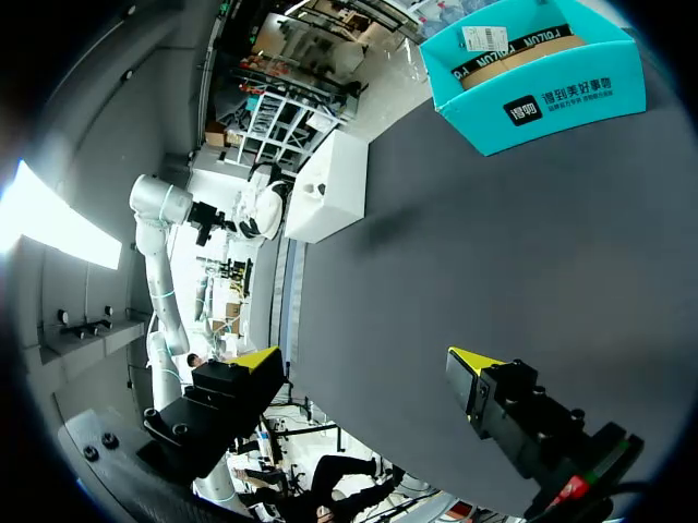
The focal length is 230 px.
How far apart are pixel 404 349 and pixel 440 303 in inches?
5.37

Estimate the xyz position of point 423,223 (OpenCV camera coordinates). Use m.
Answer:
(0.129, -0.098, 0.491)

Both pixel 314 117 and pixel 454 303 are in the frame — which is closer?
pixel 454 303

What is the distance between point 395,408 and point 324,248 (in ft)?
2.090

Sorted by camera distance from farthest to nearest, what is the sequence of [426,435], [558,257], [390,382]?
[390,382] → [426,435] → [558,257]

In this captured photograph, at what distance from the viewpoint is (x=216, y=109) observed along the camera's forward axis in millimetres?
2257

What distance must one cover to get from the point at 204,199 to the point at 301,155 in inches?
89.87

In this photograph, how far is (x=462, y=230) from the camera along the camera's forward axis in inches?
15.89

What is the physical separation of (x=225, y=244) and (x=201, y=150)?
8.241ft

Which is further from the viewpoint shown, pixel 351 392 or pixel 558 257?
pixel 351 392

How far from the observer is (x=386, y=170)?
25.01 inches

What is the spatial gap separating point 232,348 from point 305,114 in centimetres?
465.0

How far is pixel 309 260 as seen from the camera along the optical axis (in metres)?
1.013

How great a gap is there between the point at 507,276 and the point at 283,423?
431.1 cm

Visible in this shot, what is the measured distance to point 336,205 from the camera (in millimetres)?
634

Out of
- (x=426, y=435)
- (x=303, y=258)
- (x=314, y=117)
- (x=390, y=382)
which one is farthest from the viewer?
(x=314, y=117)

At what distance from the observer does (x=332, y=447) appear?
2001 mm

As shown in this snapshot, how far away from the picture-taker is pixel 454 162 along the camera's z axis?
0.435m

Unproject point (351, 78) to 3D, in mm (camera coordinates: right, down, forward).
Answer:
(-267, -3689, 3338)

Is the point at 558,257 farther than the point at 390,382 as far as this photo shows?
No

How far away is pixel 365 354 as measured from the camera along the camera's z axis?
582mm

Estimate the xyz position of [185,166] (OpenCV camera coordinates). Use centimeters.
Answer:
(-389.5, -221.3, 346.2)

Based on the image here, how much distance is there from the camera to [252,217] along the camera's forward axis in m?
0.468
